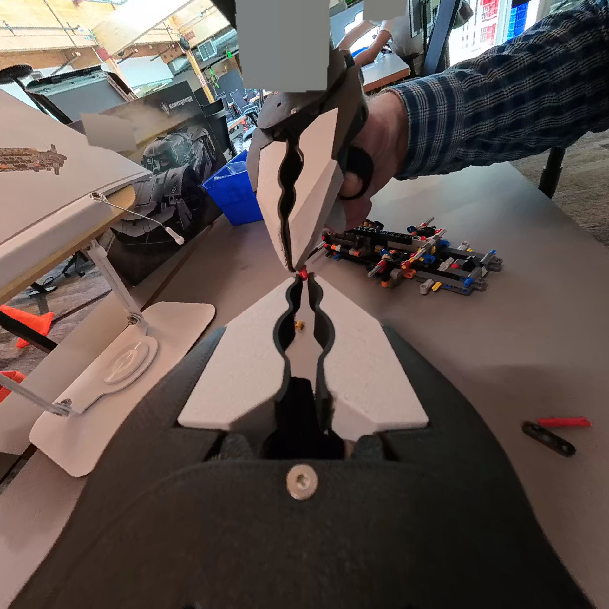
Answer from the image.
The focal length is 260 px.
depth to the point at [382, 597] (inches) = 1.5
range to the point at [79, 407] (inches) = 12.1
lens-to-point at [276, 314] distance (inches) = 4.0
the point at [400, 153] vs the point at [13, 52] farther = point at [13, 52]
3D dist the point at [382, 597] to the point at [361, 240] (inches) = 12.1
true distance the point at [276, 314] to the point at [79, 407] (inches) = 13.9
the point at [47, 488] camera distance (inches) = 9.8
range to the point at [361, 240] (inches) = 12.3
